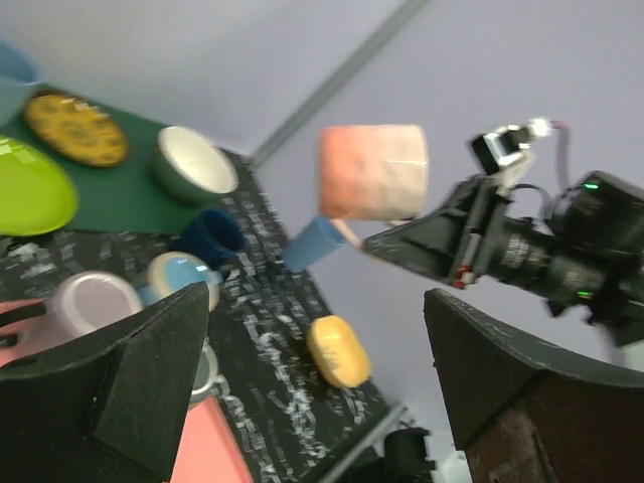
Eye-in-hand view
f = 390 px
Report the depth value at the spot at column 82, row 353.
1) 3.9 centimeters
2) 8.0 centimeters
2
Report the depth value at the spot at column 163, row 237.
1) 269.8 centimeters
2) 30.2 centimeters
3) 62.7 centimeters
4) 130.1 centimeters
3
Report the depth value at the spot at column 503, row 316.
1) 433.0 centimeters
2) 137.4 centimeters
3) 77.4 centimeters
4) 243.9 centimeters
3
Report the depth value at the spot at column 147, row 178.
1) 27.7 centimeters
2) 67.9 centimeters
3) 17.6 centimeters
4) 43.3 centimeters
2
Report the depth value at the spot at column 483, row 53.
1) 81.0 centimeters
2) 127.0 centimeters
1
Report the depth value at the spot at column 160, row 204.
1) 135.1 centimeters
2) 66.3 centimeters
2
